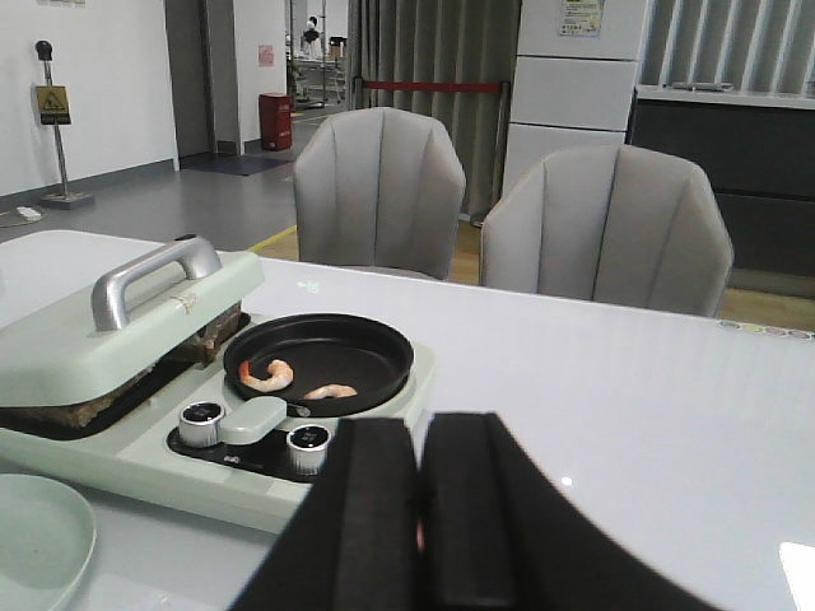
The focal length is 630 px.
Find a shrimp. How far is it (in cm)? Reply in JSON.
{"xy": [282, 372], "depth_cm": 54.3}
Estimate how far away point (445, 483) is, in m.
0.092
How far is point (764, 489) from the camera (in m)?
0.529
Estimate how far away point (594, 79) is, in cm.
301.2
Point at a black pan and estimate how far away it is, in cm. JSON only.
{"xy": [329, 349], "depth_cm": 60.6}
